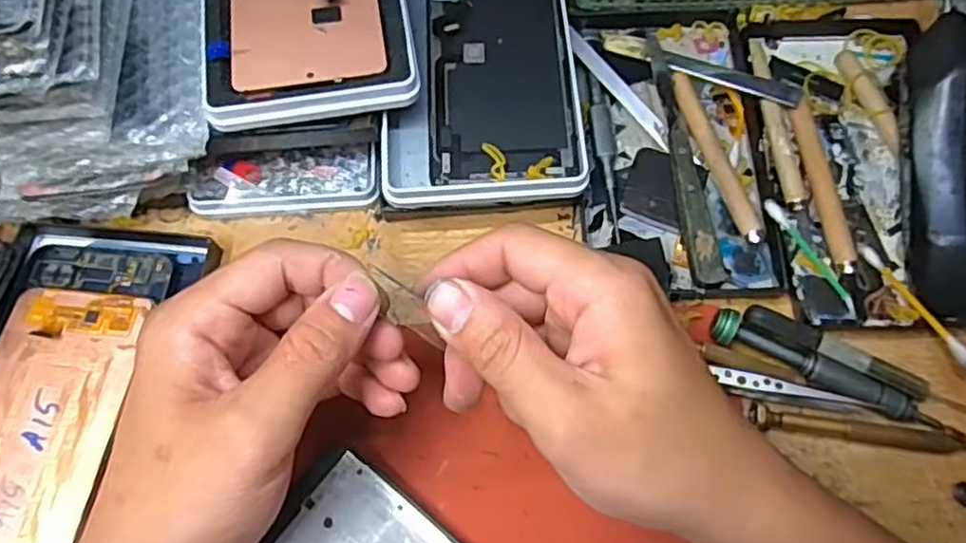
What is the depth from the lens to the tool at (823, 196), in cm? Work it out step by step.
Edges: (797, 103), (848, 275)
Real size across the line of sight ≈ 9.5 cm
Size in pixels = sqrt((848 - 797)^2 + (275 - 103)^2) = 179 px
Focal length ≈ 700 px
Depth = focal length * real size / size in pixels = 700 * 9.5 / 179 = 37.2 cm
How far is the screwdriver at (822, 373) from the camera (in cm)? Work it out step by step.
Edges: (712, 323), (936, 423)
Real size across the line of sight ≈ 11.3 cm
Size in pixels = sqrt((936 - 712)^2 + (423 - 323)^2) = 245 px
Depth = focal length * real size / size in pixels = 700 * 11.3 / 245 = 32.3 cm
